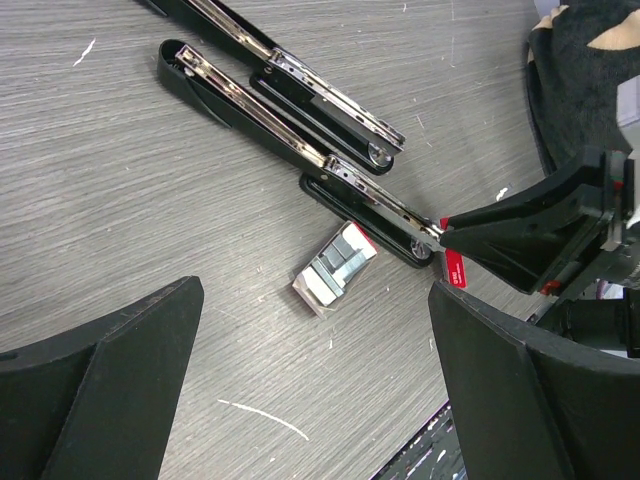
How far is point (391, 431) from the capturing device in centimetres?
33.7

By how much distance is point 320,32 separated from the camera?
36.7 cm

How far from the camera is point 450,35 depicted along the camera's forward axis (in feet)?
1.582

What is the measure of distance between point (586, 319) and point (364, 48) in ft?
1.345

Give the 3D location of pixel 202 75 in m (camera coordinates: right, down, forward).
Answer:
(-0.081, -0.114, 0.268)

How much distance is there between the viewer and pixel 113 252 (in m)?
0.244

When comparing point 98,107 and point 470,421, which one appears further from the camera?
point 98,107

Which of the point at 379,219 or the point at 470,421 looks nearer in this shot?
the point at 470,421

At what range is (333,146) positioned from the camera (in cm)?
35.3

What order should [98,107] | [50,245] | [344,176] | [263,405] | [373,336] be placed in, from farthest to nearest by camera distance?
[373,336]
[344,176]
[263,405]
[98,107]
[50,245]

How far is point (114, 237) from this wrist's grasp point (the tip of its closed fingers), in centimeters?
16.1

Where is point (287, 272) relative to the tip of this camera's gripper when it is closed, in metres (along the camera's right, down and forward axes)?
(-0.023, 0.007, 0.158)

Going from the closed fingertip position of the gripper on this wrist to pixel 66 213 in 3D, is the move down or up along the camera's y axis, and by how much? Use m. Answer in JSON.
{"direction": "up", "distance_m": 0.034}

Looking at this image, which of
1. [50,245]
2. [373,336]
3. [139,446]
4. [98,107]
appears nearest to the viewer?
[139,446]

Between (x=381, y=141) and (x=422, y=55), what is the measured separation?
0.558 feet

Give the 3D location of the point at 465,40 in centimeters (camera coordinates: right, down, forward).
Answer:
(18.6, -25.8, 49.9)

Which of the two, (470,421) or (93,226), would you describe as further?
(93,226)

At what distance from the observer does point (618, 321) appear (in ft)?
1.462

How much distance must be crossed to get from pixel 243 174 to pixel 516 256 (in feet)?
0.706

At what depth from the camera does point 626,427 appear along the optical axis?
5.7 centimetres

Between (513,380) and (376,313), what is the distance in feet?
0.870

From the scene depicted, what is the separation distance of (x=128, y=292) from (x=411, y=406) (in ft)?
0.848

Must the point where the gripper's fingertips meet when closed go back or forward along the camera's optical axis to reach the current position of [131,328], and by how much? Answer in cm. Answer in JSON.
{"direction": "back", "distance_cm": 5.6}

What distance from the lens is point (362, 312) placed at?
34.0 centimetres

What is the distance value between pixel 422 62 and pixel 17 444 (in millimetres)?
477

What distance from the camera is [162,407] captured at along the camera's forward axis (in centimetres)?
11.2

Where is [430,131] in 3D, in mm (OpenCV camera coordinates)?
(121, -121, 430)
